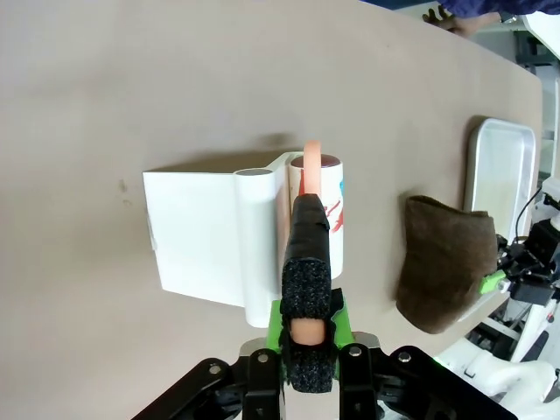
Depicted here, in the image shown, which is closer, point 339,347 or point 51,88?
point 339,347

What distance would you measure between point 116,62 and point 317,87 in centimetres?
17.8

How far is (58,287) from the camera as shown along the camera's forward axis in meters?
0.22

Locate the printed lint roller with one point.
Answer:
[325,205]

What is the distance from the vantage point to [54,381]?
0.23 metres

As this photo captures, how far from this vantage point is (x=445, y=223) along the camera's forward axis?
0.33 m

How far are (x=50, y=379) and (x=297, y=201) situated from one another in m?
0.30

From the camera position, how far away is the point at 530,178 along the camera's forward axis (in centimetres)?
54.7

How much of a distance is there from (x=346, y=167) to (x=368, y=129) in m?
0.05

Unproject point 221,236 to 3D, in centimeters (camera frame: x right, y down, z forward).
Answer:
(-4.1, 1.5, 21.7)

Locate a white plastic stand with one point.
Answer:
(206,233)

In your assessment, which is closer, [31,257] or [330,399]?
[31,257]

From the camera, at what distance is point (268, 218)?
0.19 metres

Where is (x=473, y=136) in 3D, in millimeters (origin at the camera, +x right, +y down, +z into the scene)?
(290, -118, 406)

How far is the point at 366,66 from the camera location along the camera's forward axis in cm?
30.0

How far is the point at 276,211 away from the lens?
0.19 meters

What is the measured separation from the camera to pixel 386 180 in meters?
0.35

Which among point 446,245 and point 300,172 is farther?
point 446,245

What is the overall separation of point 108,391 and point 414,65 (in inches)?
19.77
